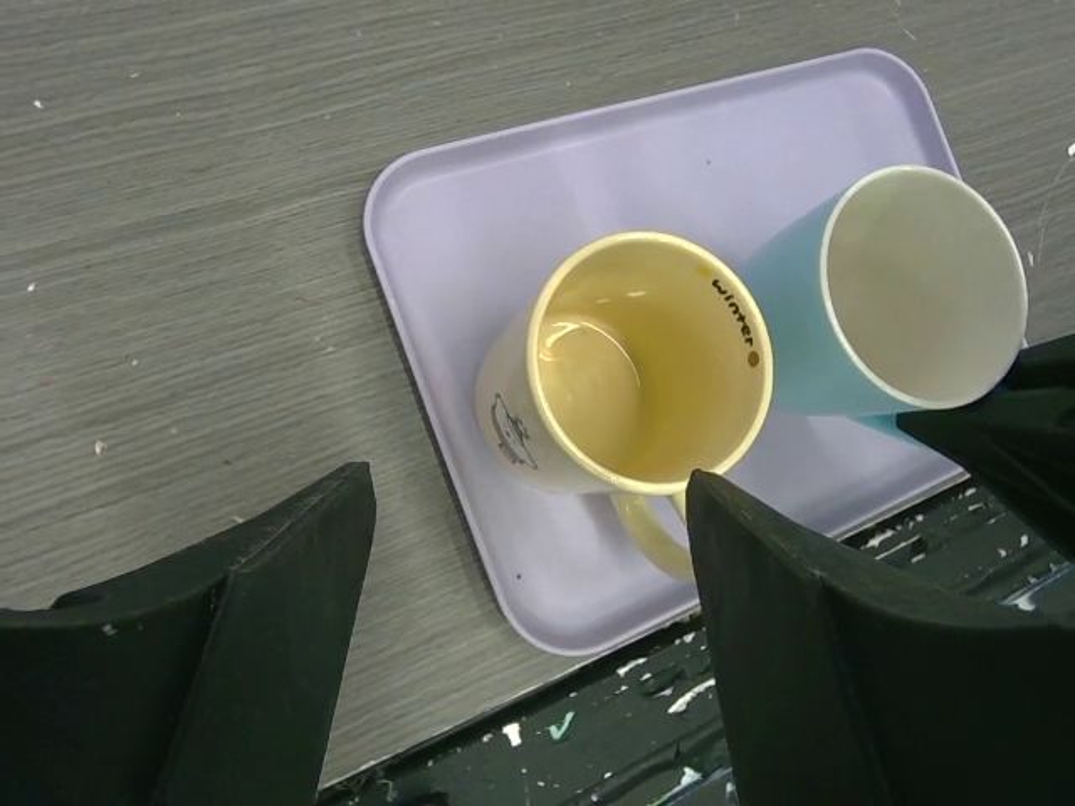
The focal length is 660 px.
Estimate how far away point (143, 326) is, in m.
0.252
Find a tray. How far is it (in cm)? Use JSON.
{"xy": [711, 163], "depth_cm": 32.1}
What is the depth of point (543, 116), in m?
0.304
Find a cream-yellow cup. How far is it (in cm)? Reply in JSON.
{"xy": [629, 382], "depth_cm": 28.7}
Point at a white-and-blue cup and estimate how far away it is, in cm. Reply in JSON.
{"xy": [891, 293], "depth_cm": 26.4}
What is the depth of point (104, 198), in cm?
25.3
